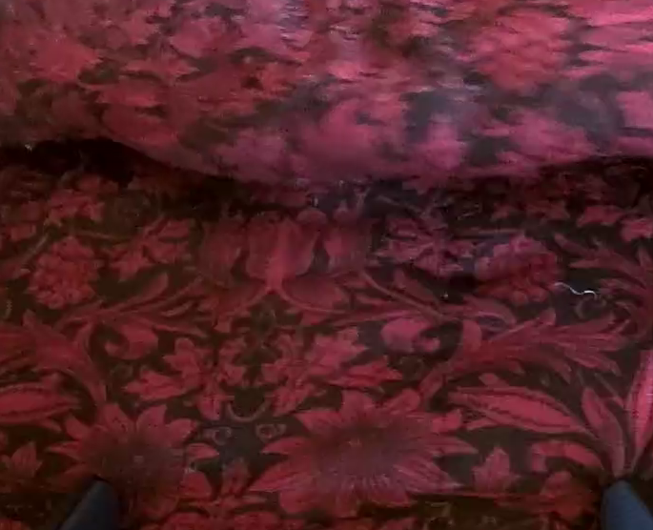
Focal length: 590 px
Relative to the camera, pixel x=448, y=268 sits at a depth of 14.6 centimeters.
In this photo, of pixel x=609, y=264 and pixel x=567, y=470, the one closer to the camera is pixel x=567, y=470.
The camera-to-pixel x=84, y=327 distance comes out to 14.2 centimeters.
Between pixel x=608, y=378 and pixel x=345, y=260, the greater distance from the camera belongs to pixel x=345, y=260.
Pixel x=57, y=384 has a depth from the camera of 13.2 centimeters.
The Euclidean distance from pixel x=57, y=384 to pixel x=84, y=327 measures 1.7 centimeters.
